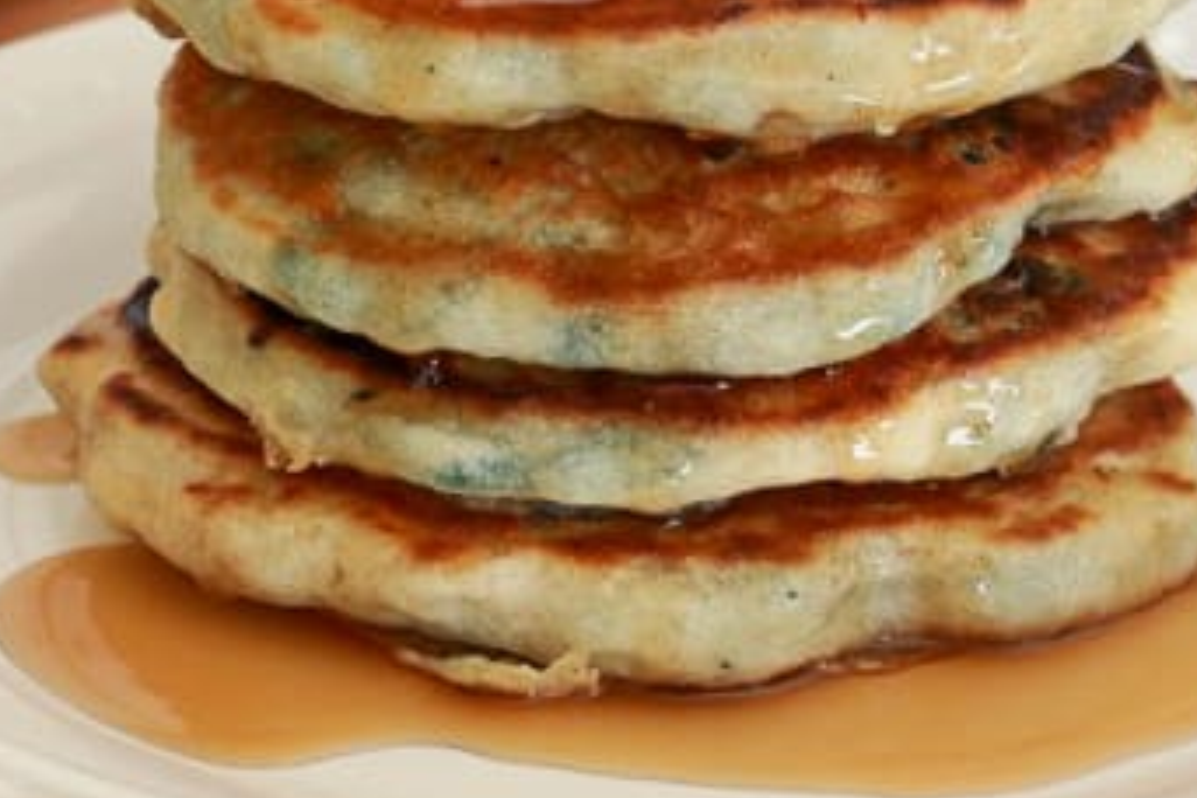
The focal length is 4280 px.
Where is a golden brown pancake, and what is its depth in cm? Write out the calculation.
Position in the image: (642, 568)
Opposite edges: (85, 484), (1188, 568)
Size in the image = √((1188 − 85)² + (568 − 484)²) = 1106 px
Physical size ≈ 10.4 cm
Distance = focal length × physical size / size in the image = 4280 × 10.4 / 1106 = 40.2 cm
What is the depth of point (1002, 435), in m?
0.404
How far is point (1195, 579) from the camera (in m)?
0.417
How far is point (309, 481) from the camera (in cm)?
40.9
